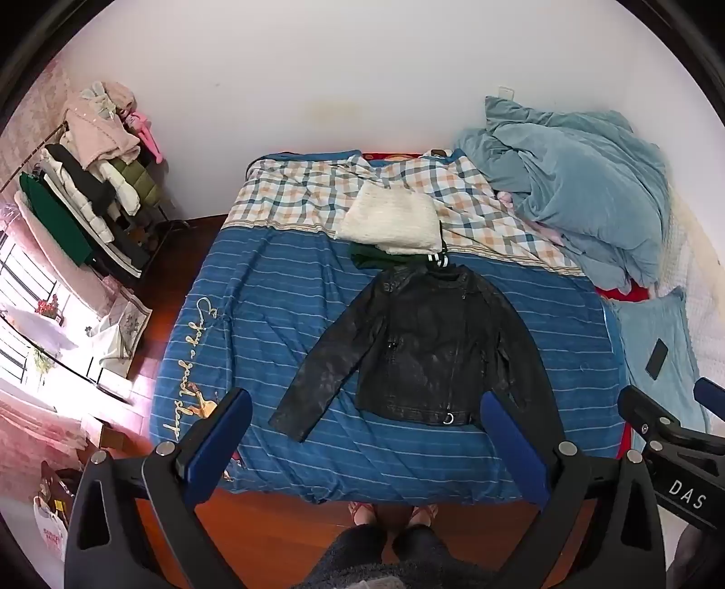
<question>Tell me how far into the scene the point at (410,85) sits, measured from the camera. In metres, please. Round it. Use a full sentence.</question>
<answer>The point at (410,85) appears at a camera distance of 0.99 m.</answer>
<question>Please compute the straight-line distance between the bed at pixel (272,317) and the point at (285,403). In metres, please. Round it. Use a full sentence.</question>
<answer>Going straight from the bed at pixel (272,317) to the point at (285,403) covers 0.27 m.</answer>
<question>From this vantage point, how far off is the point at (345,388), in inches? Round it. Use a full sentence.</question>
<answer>From where the picture was taken, the point at (345,388) is about 27 in away.</answer>
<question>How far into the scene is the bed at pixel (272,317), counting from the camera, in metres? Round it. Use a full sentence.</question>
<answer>The bed at pixel (272,317) is at a depth of 0.81 m.</answer>
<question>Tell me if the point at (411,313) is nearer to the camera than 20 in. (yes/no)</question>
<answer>no</answer>
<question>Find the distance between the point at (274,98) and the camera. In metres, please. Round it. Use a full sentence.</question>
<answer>The distance between the lens and the point at (274,98) is 1.09 m.</answer>
